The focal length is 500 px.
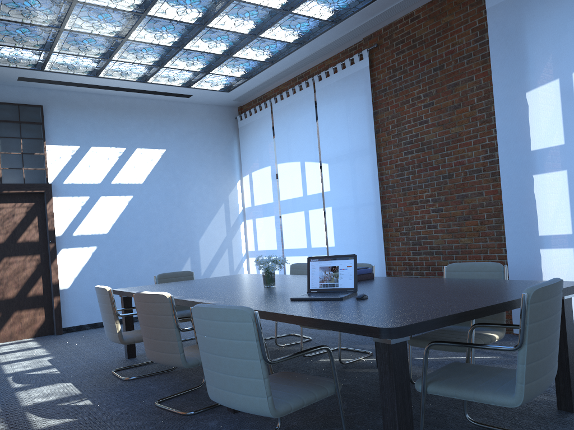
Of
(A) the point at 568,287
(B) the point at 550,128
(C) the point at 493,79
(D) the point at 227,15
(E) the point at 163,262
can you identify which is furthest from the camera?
(E) the point at 163,262

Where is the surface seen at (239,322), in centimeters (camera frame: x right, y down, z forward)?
(-23, 43, 245)

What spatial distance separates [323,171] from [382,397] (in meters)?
5.80

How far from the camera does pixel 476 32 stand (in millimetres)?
5582

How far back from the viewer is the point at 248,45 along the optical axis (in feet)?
23.0

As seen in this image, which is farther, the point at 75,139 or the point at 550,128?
the point at 75,139

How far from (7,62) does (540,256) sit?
7263mm

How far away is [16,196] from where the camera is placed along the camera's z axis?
783 cm

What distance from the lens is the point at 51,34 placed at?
6.18 metres

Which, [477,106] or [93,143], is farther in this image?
[93,143]

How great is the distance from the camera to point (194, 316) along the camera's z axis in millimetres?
2721

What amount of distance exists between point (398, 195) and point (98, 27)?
4.36 metres

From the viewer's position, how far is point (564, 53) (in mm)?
4739

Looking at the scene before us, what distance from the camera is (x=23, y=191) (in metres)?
7.76

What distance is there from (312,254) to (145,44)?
4.01 metres

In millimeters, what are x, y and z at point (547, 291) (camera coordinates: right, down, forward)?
(1253, 275, 2386)

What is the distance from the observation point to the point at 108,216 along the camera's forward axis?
8560 mm

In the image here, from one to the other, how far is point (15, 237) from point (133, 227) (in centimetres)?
185

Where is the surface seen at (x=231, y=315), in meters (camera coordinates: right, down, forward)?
(-0.28, 0.40, 2.47)

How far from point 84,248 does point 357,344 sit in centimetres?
509

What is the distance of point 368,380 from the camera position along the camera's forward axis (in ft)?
13.7

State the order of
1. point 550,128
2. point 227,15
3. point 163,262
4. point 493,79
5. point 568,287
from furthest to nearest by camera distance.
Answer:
point 163,262 > point 227,15 > point 493,79 > point 550,128 > point 568,287

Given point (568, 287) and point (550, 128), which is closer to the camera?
point (568, 287)
